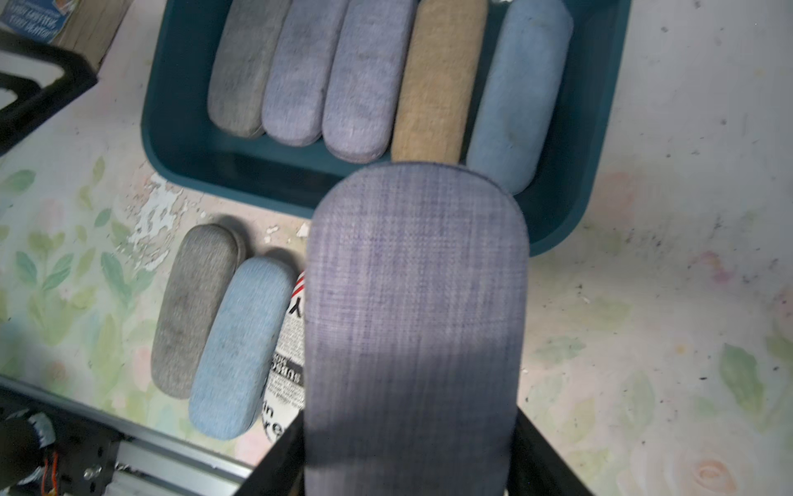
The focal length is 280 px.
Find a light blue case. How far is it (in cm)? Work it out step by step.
Pixel: (227, 393)
Endpoints: (208, 339), (272, 356)
Size in the image = sqrt((272 - 208)^2 + (356 - 339)^2) = 66 px
Real size: about 6.1 cm
Depth = focal length * real size / size in the image = 280 * 6.1 / 66 = 25.9 cm
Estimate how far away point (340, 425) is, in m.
0.070
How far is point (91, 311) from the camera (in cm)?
32.0
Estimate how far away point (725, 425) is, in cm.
22.3
